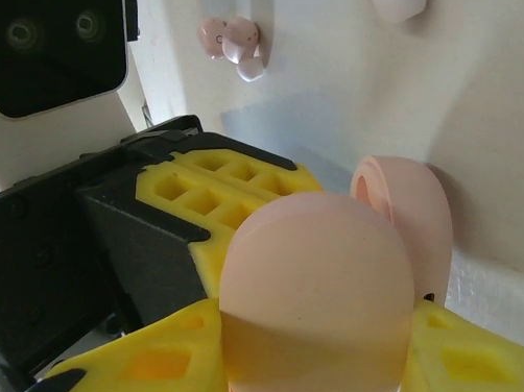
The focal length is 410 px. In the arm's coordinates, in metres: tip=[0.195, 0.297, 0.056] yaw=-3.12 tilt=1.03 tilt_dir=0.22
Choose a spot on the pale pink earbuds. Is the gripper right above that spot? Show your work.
Pale pink earbuds: at (233, 37)
Spot straight below the gripper: (460, 249)
Gap right in the image ~ -0.123 m
Gap up in the image ~ 0.028 m
Image right, in the arm's axes = (cos(yaw), sin(yaw)) = (cos(-3.12), sin(-3.12)) = (-1.000, -0.022)
Image up, in the arm's axes = (-sin(yaw), cos(yaw)) = (0.022, -1.000)
Move = gap right * image right + gap up * image up = -0.123 * (-1.000, -0.022) + 0.028 * (0.022, -1.000) = (0.124, -0.025) m
New position = tip + move = (0.195, 0.297) + (0.124, -0.025) = (0.319, 0.272) m
Distance to move = sqrt(0.124**2 + (-0.025)**2) = 0.126 m
Lined up (within 0.02 m)? 0.126 >= 0.02, so no
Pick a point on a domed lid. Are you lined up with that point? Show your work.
Domed lid: at (316, 293)
Spot straight below the gripper: (460, 249)
Gap right in the image ~ 0.004 m
Gap up in the image ~ 0.020 m (measured parallel to the ground, though from here the point appears below the landing spot)
Image right, in the arm's axes = (cos(yaw), sin(yaw)) = (cos(-3.12), sin(-3.12)) = (-1.000, -0.022)
Image up, in the arm's axes = (-sin(yaw), cos(yaw)) = (0.022, -1.000)
Move = gap right * image right + gap up * image up = 0.004 * (-1.000, -0.022) + 0.020 * (0.022, -1.000) = (-0.004, -0.020) m
New position = tip + move = (0.195, 0.297) + (-0.004, -0.020) = (0.191, 0.277) m
Distance to move = sqrt((-0.004)**2 + (-0.020)**2) = 0.02040 m
Lined up (within 0.02 m)? 0.02040 >= 0.02, so no
